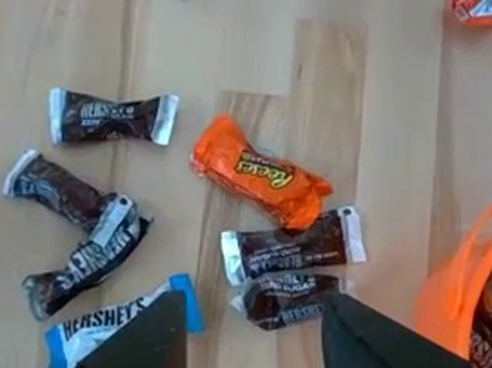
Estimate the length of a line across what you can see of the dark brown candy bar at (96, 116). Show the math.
Real size ≈ 7.3 cm
Opposite edges: (49, 116), (175, 116)
Size in the image = 175 - 49 = 126 px
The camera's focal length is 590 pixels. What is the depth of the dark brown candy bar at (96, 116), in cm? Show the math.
Distance from the camera = focal length · real size / size in the image = 590 · 7.3 / 126 = 34.2 cm
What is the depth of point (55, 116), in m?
0.339
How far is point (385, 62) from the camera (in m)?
0.346
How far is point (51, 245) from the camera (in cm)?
34.3
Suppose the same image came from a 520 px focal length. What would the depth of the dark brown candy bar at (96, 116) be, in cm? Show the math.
Distance from the camera = focal length · real size / size in the image = 520 · 7.3 / 126 = 30.1 cm
